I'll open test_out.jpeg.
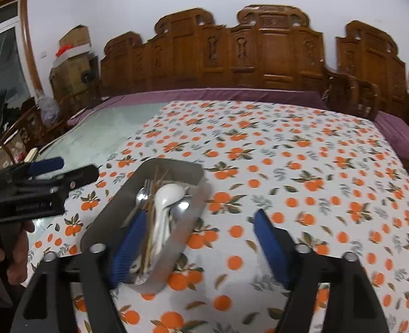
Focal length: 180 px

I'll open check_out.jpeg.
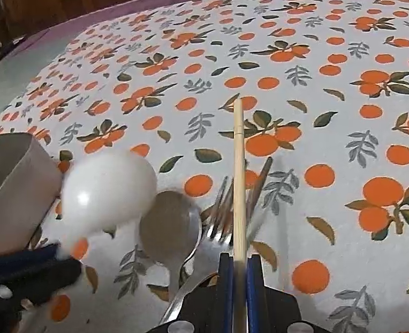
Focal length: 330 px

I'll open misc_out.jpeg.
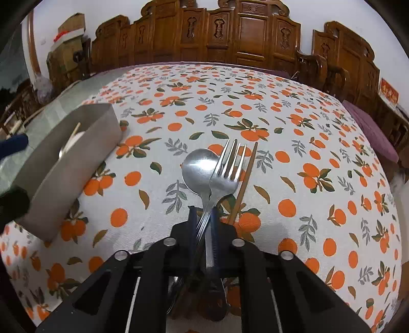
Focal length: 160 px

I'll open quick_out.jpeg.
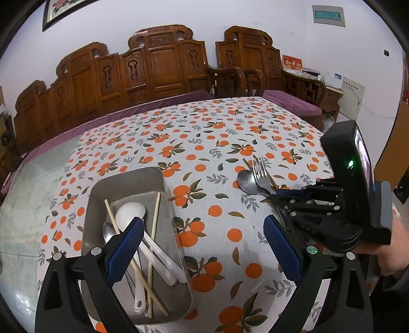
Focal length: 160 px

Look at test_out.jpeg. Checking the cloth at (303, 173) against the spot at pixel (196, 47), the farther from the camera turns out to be the spot at pixel (196, 47).
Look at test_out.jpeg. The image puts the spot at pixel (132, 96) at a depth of 1441 mm.
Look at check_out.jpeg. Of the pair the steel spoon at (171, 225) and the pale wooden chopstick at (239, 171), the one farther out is the steel spoon.
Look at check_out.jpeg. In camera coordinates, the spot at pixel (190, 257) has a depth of 201 mm.
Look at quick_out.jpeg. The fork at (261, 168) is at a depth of 275 mm.
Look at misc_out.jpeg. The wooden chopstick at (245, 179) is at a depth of 166 mm.
